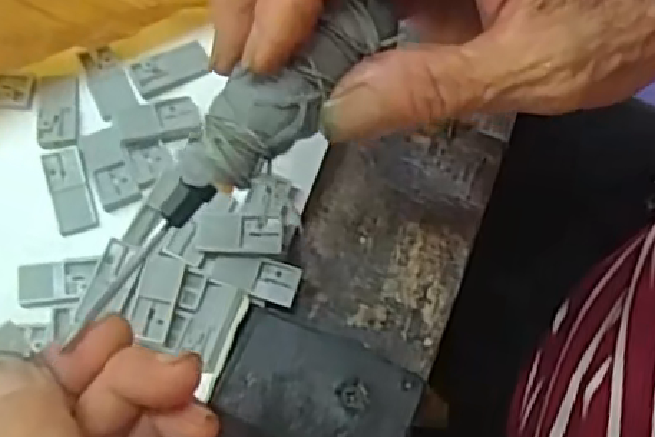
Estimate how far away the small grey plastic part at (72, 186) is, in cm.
27.1
